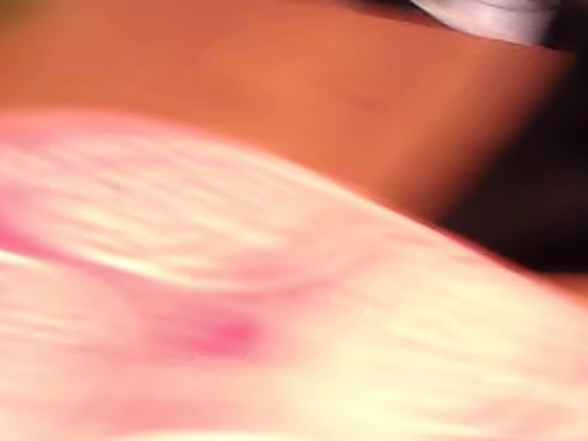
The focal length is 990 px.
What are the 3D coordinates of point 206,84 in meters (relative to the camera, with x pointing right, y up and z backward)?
(-0.035, 0.054, -0.407)

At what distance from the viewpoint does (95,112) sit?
1.286ft

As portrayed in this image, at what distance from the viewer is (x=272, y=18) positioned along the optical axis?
0.45 m

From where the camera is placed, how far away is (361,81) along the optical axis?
0.41 m

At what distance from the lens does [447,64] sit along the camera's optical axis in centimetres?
41.6

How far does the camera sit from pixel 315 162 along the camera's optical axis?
365 millimetres

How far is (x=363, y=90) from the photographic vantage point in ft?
1.32

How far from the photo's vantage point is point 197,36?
0.44 meters

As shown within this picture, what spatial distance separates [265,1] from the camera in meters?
0.46

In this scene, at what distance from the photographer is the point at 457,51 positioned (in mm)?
424
